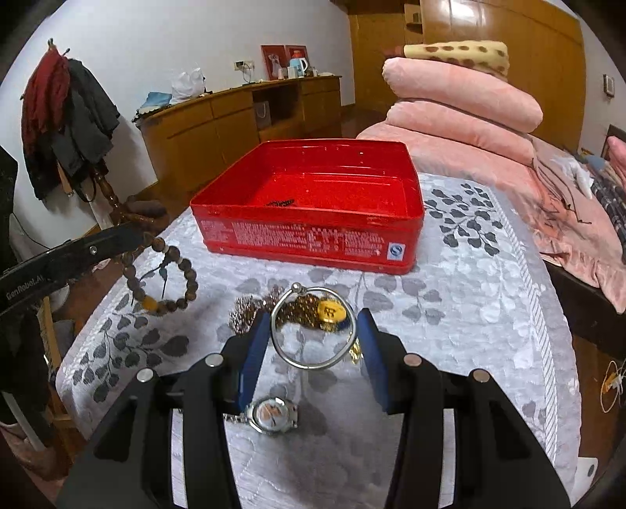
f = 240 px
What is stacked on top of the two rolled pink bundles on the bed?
A cream-coloured roll with dark spots lies on top of them.
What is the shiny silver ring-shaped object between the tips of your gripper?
It looks like a metal bangle.
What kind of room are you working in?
You are in a bedroom with a bed and wooden furniture.
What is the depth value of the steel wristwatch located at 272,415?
0.136 metres
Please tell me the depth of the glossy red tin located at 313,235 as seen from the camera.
0.222 metres
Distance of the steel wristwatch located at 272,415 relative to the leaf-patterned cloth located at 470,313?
0.188 metres
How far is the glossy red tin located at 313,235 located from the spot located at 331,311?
0.071 metres
